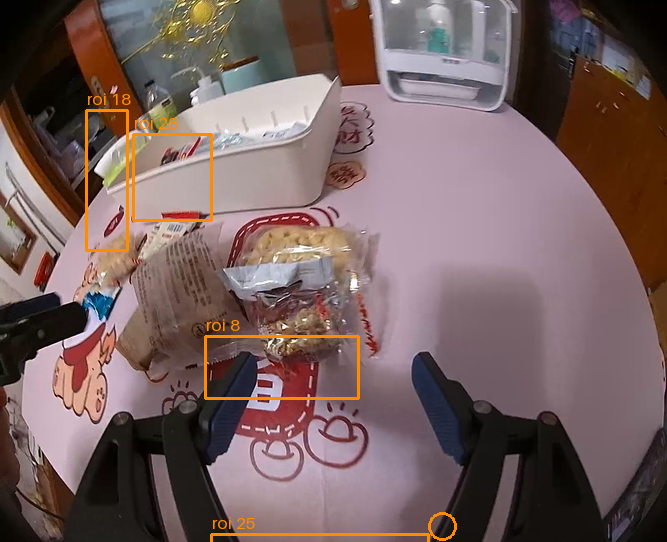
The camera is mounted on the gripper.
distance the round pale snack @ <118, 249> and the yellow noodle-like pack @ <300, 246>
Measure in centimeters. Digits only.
26.2
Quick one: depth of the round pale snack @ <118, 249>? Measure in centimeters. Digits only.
24.3
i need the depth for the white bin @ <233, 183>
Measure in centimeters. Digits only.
22.7
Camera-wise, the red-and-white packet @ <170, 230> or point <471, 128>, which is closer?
red-and-white packet @ <170, 230>
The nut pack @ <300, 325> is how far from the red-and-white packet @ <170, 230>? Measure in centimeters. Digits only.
22.6
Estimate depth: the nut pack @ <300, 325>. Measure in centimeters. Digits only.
15.4
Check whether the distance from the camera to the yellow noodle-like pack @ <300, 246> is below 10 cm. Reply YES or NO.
NO
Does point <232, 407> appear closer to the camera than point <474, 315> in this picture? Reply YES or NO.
YES
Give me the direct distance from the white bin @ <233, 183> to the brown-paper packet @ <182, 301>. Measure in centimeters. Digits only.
13.1
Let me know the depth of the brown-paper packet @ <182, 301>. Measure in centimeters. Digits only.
16.3
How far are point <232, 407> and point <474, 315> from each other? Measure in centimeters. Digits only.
17.6
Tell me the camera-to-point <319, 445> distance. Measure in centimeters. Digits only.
14.7
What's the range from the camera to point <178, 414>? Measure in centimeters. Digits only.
6.6
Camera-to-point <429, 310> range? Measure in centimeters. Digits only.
18.5
